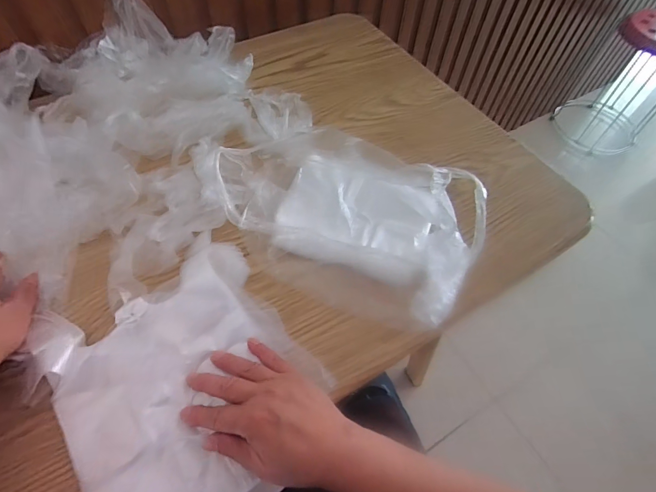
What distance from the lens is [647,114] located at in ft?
4.30

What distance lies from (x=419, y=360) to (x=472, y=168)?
0.68 metres

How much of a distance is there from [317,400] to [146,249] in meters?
0.23

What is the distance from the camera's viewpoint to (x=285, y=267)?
393 mm

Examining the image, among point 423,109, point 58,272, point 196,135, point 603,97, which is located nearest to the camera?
point 58,272

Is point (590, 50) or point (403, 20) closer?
point (403, 20)

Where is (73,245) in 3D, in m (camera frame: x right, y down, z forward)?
(-0.265, 0.000, 0.376)

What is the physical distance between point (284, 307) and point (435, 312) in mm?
152

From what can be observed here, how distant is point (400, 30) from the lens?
865mm

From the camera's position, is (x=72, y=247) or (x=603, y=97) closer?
(x=72, y=247)

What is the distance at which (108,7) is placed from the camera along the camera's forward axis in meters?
0.50

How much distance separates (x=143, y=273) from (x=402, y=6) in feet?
2.67

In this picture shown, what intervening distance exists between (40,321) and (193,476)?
21.5 cm

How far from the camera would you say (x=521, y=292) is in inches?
55.38

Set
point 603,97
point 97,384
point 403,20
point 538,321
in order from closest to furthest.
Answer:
point 97,384 → point 403,20 → point 538,321 → point 603,97

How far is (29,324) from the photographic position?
1.138 ft

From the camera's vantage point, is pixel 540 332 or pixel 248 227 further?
pixel 540 332

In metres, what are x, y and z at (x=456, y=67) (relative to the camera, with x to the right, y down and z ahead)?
(0.383, -0.532, 1.071)

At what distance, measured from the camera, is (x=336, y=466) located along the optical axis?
0.27 metres

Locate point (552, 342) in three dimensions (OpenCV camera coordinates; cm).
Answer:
(79.2, 34.0, 127.2)

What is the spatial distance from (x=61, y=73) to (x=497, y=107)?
1366mm

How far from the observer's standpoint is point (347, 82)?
0.59 meters

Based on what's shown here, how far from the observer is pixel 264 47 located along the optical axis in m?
0.64
